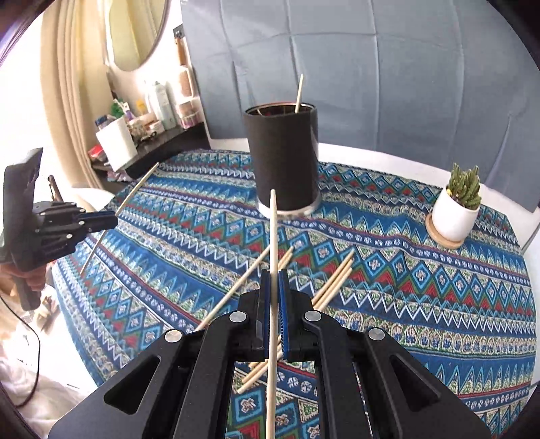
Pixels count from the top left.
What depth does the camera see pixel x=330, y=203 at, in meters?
Pixel x=330, y=203 sits about 0.340 m away.
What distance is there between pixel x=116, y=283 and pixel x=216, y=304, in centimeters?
It comes to 19.5 cm.
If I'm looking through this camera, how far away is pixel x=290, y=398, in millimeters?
Looks like 145 mm.
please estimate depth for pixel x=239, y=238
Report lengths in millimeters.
It's 311 mm away.
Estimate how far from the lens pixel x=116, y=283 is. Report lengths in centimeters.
About 26.9 cm from the camera.
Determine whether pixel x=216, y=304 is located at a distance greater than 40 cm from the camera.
no
